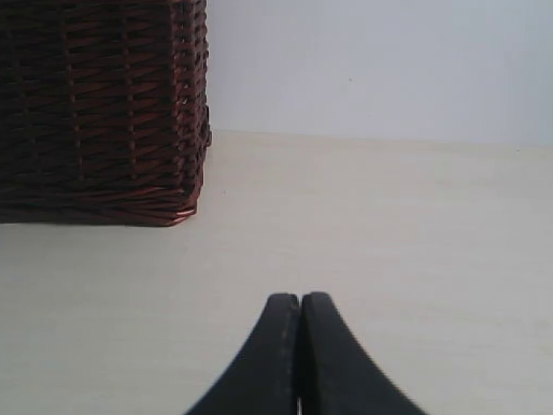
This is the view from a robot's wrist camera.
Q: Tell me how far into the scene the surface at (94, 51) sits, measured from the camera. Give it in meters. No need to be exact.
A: About 0.42 meters from the camera.
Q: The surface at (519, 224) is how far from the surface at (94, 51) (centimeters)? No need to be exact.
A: The distance is about 44 centimeters.
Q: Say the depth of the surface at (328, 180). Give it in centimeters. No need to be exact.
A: 60 centimeters from the camera.
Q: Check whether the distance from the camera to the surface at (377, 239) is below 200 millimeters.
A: No
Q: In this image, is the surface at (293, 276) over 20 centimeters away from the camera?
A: Yes
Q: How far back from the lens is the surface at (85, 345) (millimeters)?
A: Estimated at 374 millimeters.
